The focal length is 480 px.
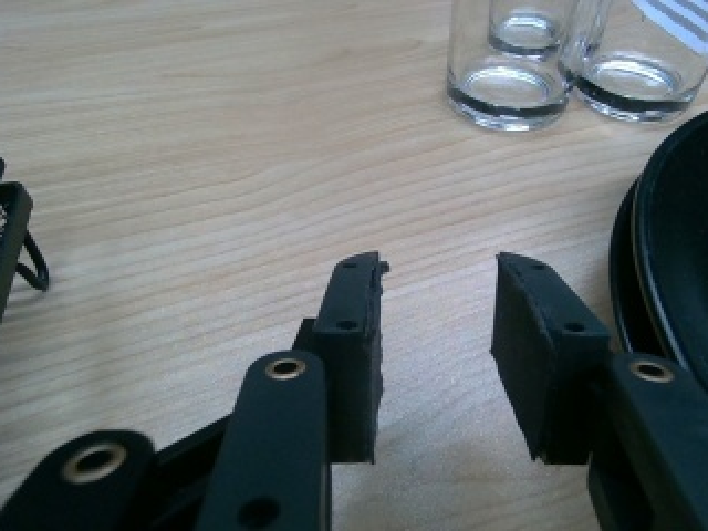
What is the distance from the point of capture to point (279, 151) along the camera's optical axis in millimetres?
203

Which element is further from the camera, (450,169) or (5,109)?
(5,109)

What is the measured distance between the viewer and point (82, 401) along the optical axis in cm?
13.0

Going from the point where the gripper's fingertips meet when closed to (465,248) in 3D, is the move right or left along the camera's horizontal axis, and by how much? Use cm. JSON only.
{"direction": "right", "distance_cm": 1.9}

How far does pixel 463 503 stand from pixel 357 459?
4.6 cm

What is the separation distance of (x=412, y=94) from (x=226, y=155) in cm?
9.5

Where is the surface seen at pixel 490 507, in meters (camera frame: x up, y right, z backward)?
(-0.055, 0.031, -0.107)

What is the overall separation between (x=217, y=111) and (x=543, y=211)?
15.1cm

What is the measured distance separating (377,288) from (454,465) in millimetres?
53

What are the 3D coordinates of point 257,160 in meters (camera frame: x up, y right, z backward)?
(0.043, -0.039, -0.200)

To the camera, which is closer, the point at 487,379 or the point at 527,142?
the point at 487,379

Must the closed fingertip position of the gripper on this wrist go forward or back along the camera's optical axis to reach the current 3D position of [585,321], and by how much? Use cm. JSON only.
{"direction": "back", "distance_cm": 4.1}

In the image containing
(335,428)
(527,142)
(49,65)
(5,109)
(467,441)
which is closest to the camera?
(335,428)

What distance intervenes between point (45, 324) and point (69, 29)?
0.734ft

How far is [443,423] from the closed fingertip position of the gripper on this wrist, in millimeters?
34

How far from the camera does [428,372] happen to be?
131 millimetres

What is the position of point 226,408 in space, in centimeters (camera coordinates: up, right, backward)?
(-3.7, -3.3, -12.7)

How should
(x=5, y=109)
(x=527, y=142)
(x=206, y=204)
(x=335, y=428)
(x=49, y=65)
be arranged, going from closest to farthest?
(x=335, y=428), (x=206, y=204), (x=527, y=142), (x=5, y=109), (x=49, y=65)

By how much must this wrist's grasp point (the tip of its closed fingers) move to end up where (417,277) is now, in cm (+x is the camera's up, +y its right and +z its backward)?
(0.4, 0.2, -4.2)

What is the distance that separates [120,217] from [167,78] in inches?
4.12

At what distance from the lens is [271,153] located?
0.665 feet

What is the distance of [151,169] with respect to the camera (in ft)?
0.650

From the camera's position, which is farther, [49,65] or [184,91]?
[49,65]

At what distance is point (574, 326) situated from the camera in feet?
0.234

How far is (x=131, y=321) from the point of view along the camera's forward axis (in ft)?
0.483

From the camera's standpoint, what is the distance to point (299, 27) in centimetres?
29.1

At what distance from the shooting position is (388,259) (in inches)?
6.31
